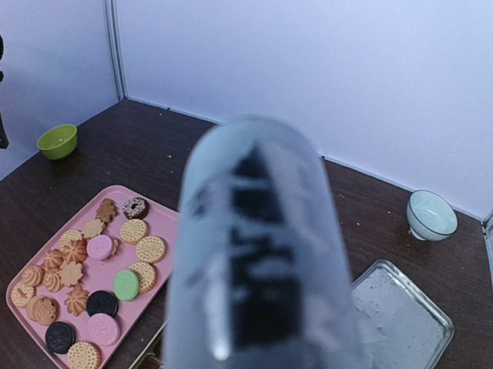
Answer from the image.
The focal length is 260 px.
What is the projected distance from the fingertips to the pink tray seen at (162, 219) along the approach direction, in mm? 299
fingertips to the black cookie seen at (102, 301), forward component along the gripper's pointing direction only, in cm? 13.6
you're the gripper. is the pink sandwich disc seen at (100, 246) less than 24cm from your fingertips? No
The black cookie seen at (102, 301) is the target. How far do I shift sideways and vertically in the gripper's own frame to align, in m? left: 0.202, then down: 0.176
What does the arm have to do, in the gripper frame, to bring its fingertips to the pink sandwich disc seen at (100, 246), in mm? left: 230, then down: 140, then forward: 214
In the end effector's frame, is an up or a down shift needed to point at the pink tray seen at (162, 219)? down
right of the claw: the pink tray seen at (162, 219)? No
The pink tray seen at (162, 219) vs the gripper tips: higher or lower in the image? Higher
